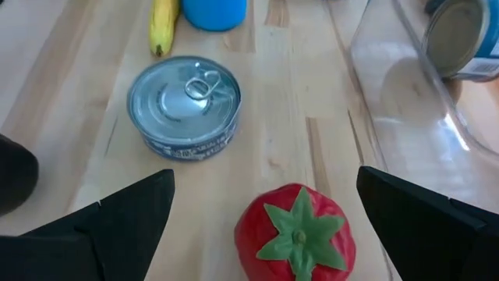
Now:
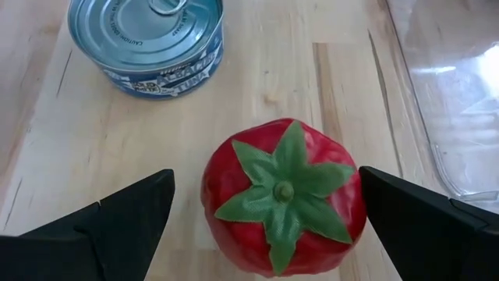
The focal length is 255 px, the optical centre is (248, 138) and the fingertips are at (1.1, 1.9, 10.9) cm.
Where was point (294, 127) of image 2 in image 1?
[303, 191]
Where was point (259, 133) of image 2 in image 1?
[279, 196]
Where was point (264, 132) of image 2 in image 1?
[283, 195]
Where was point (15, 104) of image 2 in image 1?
[71, 162]
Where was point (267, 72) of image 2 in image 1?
[271, 141]
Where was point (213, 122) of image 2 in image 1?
[231, 181]
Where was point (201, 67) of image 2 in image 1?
[223, 139]
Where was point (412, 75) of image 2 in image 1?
[381, 145]
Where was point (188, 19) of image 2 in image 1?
[214, 103]
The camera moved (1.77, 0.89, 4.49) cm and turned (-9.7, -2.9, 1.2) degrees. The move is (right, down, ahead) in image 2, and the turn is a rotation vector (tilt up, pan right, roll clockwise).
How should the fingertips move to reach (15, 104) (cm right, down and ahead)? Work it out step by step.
In image 1: (71, 162)
Lens distortion: small
Corrected for the turn = (71, 162) rotated by (9.7, 2.9, -1.2) degrees = (90, 122)
Parallax in x = 90 - 15 = 75 px
Pixels from centre = 90 - 248 = -158 px
Depth = (focal length * move right - pixels from centre * move ahead) / parallax = (255 * 1.77 - (-158) * 4.49) / 75 = (451.35 - (-709.42)) / 75 = 1160.77 / 75 = 15.5 cm
Right of the camera ≈ -14.4 cm
Down from the camera ≈ -2.1 cm
Offset = (right, down, depth) - fingertips = (-14.4, -2.1, 15.5) - (1.1, 1.9, 10.9) = (-15.5, -4.0, 4.6) cm
Would closing now pinch that exact spot? no
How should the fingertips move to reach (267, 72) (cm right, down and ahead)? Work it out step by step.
In image 1: (271, 141)
Lens distortion: small
Corrected for the turn = (271, 141) rotated by (9.7, 2.9, -1.2) degrees = (284, 97)
Parallax in y = 97 - 72 = 25 px
Pixels from centre = 97 - 138 = -41 px
Depth = (focal length * move down - pixels from centre * move ahead) / parallax = (255 * 0.89 - (-41) * 4.49) / 25 = (226.95 - (-184.09)) / 25 = 411.04 / 25 = 16.4 cm
Right of the camera = (x - centre x) * depth / focal length = (267 - 248) * 16.4 / 255 = 1.2 cm
Down from the camera = (y - centre y) * depth / focal length = (72 - 138) * 16.4 / 255 = -4.2 cm
Offset = (right, down, depth) - fingertips = (1.2, -4.2, 16.4) - (1.1, 1.9, 10.9) = (0.1, -6.1, 5.5) cm
Would closing now pinch that exact spot? no
